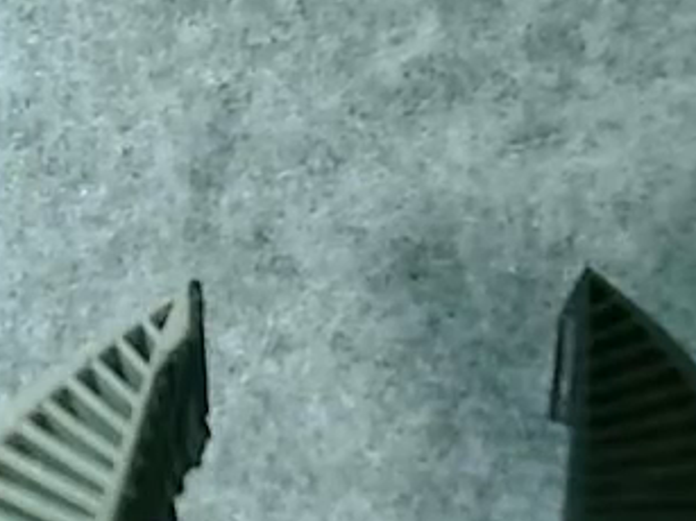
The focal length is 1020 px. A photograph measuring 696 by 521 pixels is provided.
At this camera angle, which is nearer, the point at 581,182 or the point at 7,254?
the point at 581,182

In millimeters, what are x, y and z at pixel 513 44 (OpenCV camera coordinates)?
(24, -31, 146)

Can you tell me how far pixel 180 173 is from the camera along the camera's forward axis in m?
0.164

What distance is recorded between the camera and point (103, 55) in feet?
0.558

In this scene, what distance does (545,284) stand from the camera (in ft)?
0.469

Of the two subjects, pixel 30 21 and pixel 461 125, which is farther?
pixel 30 21

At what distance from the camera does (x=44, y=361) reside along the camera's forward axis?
17.2 centimetres

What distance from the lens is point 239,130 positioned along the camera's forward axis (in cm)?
16.1

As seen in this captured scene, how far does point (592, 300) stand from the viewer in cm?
11.3

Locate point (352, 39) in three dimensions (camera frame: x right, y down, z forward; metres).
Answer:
(0.001, -0.034, 0.155)

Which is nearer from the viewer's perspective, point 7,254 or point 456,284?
point 456,284

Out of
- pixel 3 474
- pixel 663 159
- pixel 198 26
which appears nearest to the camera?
pixel 3 474

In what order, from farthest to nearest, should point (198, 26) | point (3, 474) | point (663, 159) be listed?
1. point (198, 26)
2. point (663, 159)
3. point (3, 474)

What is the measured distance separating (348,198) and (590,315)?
52 millimetres

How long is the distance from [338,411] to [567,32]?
6.4cm

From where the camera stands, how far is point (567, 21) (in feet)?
0.470

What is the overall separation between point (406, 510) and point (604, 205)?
0.051 m

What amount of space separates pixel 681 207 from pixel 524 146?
0.073ft

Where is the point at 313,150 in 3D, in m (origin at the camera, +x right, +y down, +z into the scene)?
(-0.005, -0.017, 0.156)

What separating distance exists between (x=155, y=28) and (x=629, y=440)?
0.108 m

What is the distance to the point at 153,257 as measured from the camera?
0.542 feet

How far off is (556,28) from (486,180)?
24mm

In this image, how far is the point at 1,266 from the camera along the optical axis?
0.578 feet
